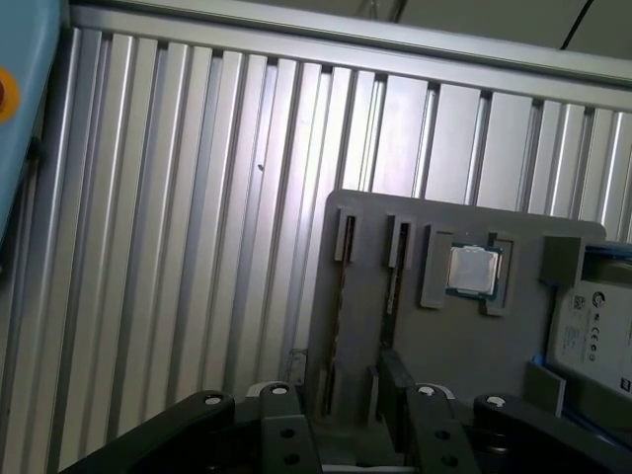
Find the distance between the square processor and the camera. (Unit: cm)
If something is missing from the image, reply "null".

27.0cm.

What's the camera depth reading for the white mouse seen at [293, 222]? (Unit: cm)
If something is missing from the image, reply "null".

null

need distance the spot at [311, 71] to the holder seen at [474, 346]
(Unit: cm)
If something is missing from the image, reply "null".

23.0cm.

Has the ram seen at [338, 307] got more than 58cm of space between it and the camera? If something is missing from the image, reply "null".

No.

